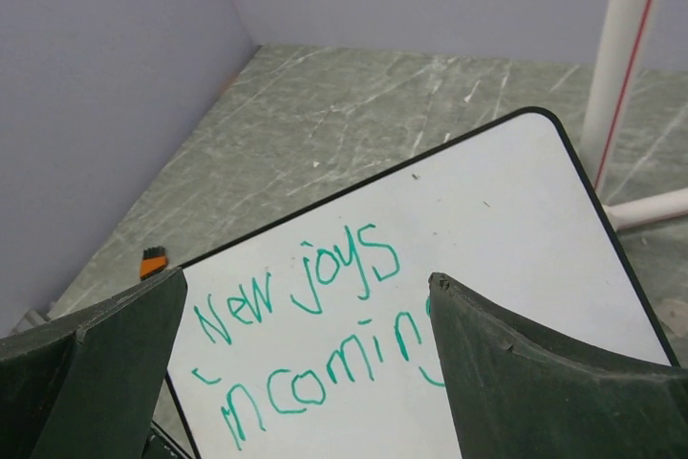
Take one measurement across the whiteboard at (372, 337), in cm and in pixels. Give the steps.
Physical size ≈ 41.2 cm
Opposite edges: (188, 422), (609, 230)
Apparent size = √((609 - 188)² + (422 - 230)²) = 463 px
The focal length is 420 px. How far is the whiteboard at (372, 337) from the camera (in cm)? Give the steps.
Distance = focal length · physical size / apparent size = 420 · 41.2 / 463 = 37.4 cm
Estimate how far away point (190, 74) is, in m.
0.852
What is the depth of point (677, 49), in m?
0.507
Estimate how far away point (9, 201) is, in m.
0.660
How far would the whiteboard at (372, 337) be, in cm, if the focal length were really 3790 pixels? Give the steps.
Distance = focal length · physical size / apparent size = 3790 · 41.2 / 463 = 337.3 cm
